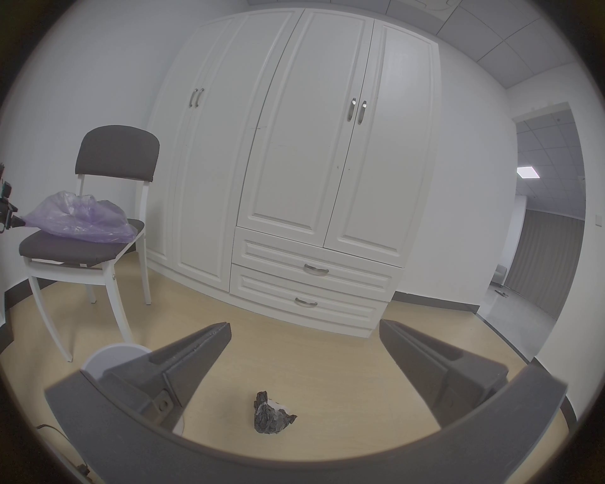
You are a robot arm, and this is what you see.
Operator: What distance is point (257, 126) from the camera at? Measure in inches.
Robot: 23.4 inches
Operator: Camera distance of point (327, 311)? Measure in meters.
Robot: 0.762 meters
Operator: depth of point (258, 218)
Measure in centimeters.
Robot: 68.9 centimeters
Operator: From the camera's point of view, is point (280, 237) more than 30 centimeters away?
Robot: Yes
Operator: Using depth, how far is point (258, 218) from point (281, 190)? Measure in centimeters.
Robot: 15.7 centimeters
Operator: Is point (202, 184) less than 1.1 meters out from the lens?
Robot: Yes
